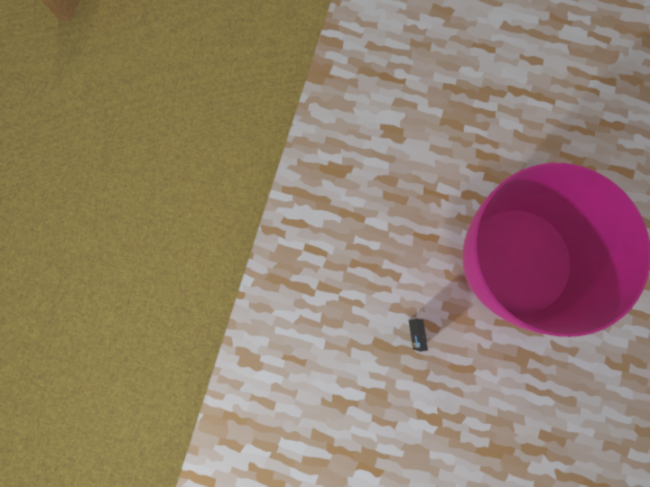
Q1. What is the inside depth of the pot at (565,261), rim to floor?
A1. 14.7 cm.

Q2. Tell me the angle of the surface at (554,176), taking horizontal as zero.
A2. 84 deg.

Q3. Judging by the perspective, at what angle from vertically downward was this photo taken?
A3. 9 deg.

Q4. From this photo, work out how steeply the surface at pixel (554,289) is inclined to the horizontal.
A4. 0 deg.

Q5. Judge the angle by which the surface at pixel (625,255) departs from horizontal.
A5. 84 deg.

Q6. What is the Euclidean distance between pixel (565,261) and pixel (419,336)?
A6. 25.4 cm.

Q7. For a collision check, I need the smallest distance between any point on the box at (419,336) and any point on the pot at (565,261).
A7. 7.6 cm.

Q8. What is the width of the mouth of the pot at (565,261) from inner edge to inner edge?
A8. 20.1 cm.

